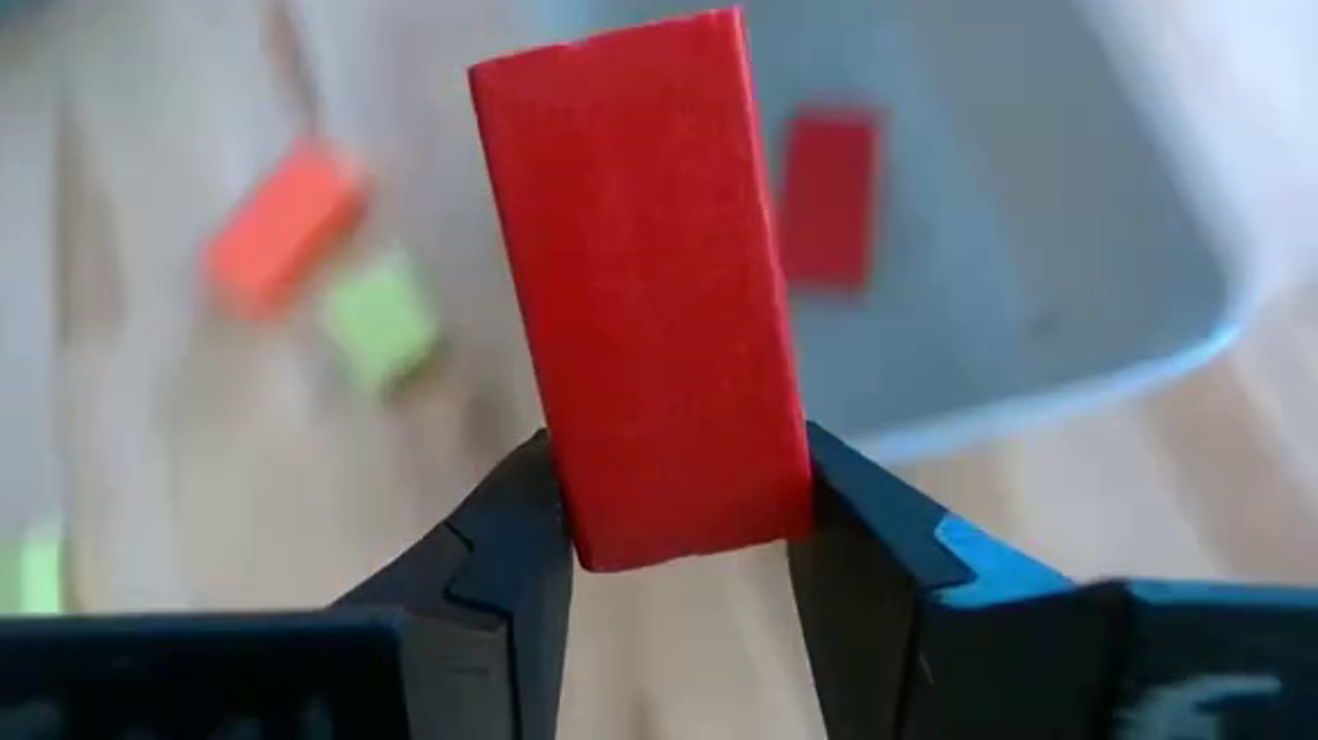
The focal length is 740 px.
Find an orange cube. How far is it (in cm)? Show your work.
Location: (295, 218)
Edges: (225, 300), (344, 162)
Size in the image = sqrt((344 - 225)^2 + (300 - 162)^2) = 182 px
True size: about 6.5 cm
Distance from the camera = focal length * true size / size in the image = 740 * 6.5 / 182 = 26.4 cm
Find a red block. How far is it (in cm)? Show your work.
Location: (620, 133)
Edges: (603, 36), (706, 551)
Size in the image = sqrt((706 - 603)^2 + (551 - 36)^2) = 525 px
True size: about 5.8 cm
Distance from the camera = focal length * true size / size in the image = 740 * 5.8 / 525 = 8.2 cm
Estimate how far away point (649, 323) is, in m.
0.08
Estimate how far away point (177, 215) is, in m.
0.29
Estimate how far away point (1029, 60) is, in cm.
26.1
